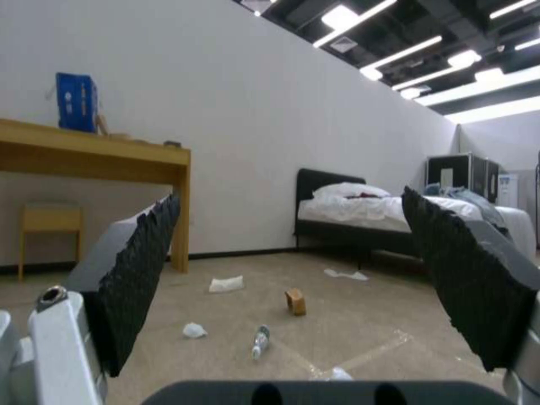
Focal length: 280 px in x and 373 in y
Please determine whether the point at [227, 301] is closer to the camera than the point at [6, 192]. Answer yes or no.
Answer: Yes
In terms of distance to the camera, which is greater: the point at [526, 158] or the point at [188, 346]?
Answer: The point at [526, 158]
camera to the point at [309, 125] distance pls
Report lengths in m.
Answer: Approx. 3.64 m
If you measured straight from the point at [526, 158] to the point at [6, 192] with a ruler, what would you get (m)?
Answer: Approx. 7.39 m
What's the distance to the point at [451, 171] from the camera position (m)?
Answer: Approx. 5.07 m
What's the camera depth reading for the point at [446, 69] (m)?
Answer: Approx. 7.46 m
